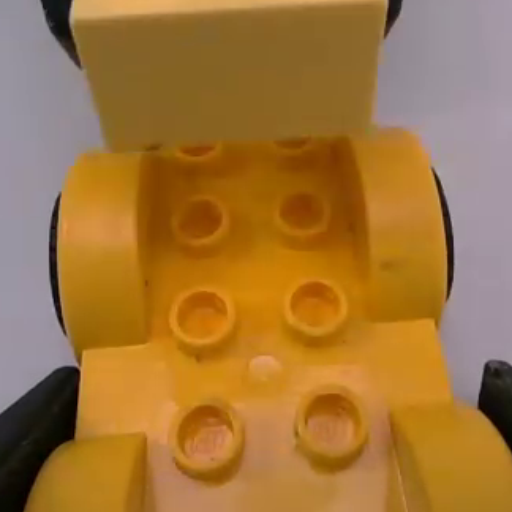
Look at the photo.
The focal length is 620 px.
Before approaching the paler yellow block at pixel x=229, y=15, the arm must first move 6 mm left and 60 mm up.
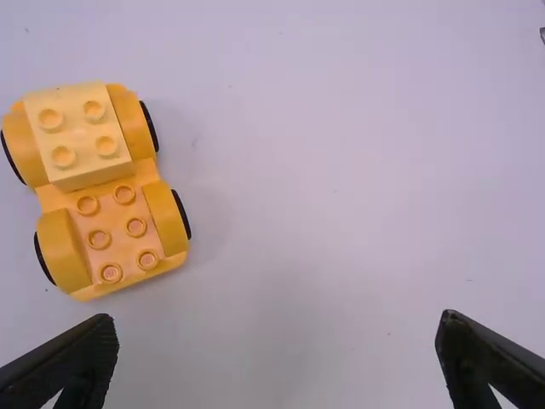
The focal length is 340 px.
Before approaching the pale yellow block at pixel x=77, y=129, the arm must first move 80 mm left and 43 mm up.
